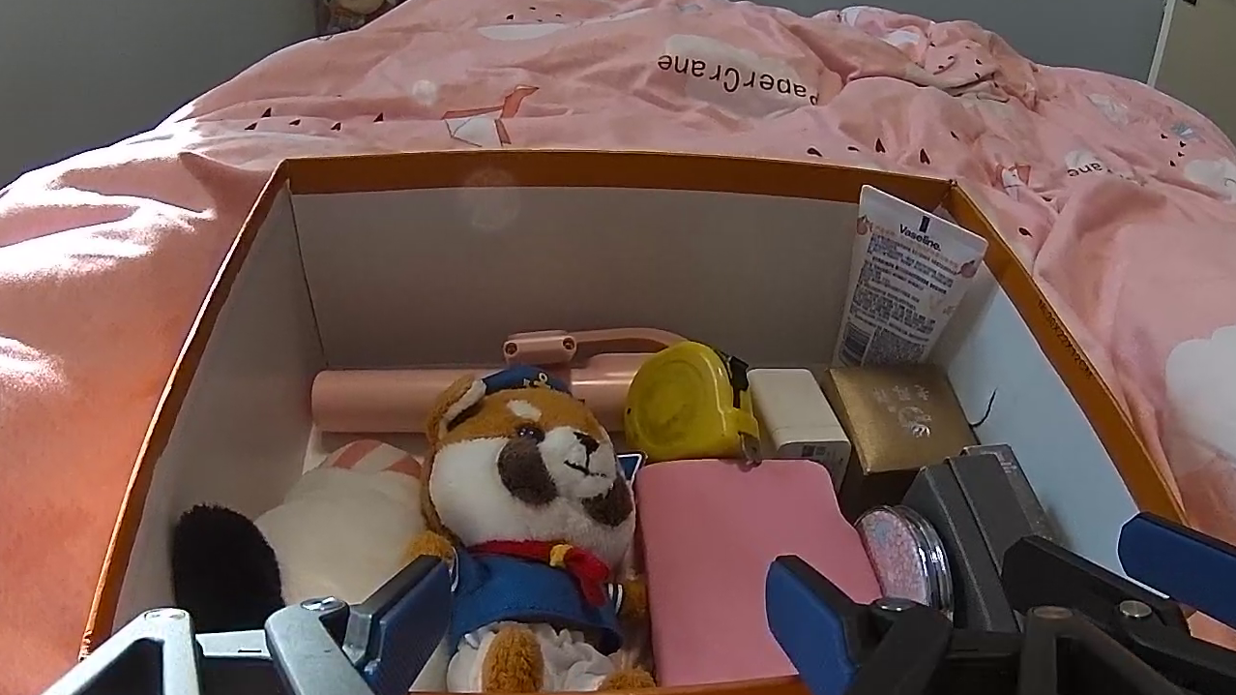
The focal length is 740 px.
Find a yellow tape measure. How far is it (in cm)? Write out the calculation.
Location: (688, 400)
Opposite edges: (625, 402), (749, 399)
Size in pixels = √((749 - 625)² + (402 - 399)²) = 124 px
Real size ≈ 5.2 cm
Depth = focal length · real size / size in pixels = 740 · 5.2 / 124 = 31.0 cm
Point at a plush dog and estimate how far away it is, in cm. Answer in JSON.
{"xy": [528, 492], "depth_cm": 21.3}
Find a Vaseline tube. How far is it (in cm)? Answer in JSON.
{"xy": [905, 284], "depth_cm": 30.6}
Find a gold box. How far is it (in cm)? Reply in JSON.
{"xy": [896, 414], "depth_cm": 29.8}
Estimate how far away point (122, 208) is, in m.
0.263
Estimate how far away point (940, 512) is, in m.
0.228
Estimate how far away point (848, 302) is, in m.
0.334
